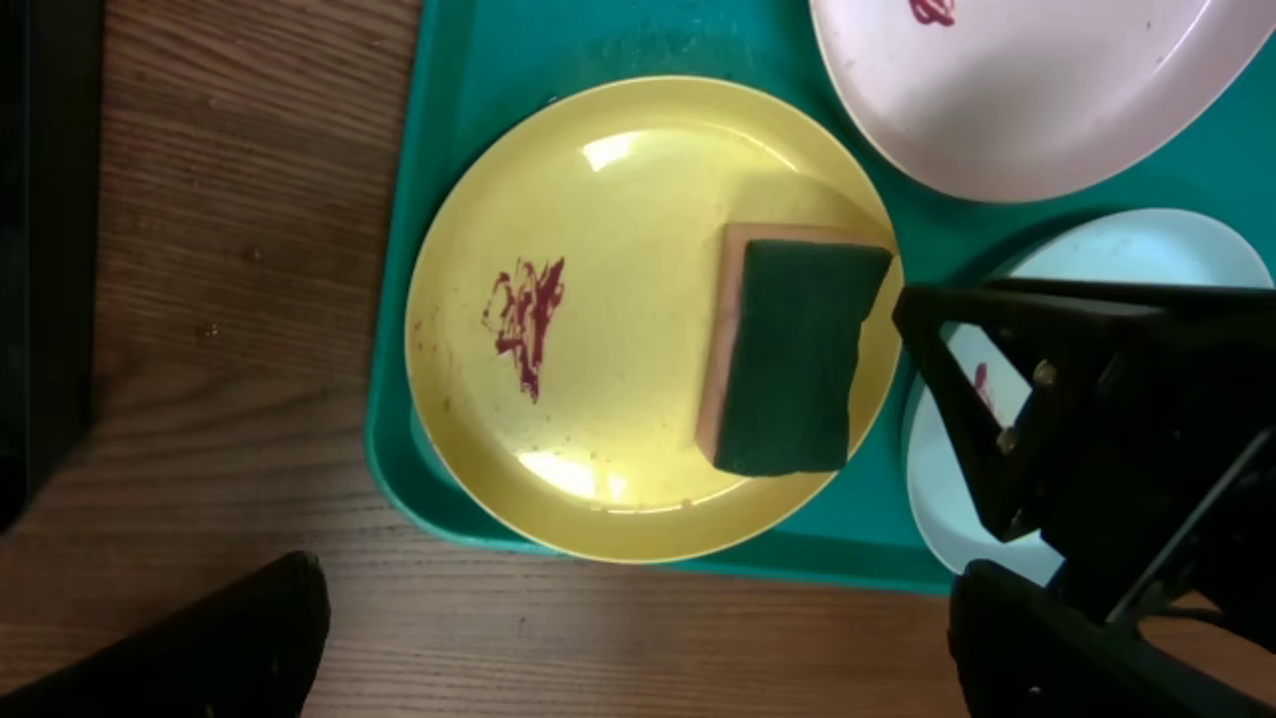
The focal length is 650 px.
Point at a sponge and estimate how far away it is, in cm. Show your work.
Pixel: (804, 272)
Edge pixels: (713, 341), (855, 361)
Apparent size = sqrt((855 - 713)**2 + (361 - 341)**2) = 143 px
Actual size ~ 5.4 cm
Distance from the camera = focal length * actual size / apparent size = 650 * 5.4 / 143 = 24.5 cm
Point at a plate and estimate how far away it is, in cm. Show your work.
Pixel: (565, 278)
Edge pixels: (572, 553), (707, 79)
Apparent size = sqrt((707 - 572)**2 + (553 - 79)**2) = 493 px
Actual size ~ 18.5 cm
Distance from the camera = focal length * actual size / apparent size = 650 * 18.5 / 493 = 24.4 cm
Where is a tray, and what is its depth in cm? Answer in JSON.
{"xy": [511, 52], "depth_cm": 21.7}
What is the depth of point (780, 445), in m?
0.249
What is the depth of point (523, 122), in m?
0.209
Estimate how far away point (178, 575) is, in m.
0.257
